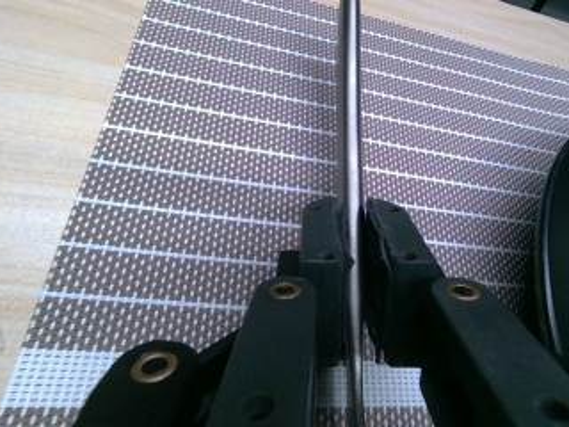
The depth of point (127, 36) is 5.4 inches.
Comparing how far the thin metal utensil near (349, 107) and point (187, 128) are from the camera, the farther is point (187, 128).
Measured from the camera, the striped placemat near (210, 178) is 4.6 inches away.
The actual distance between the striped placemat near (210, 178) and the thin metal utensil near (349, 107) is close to 1.8 inches.
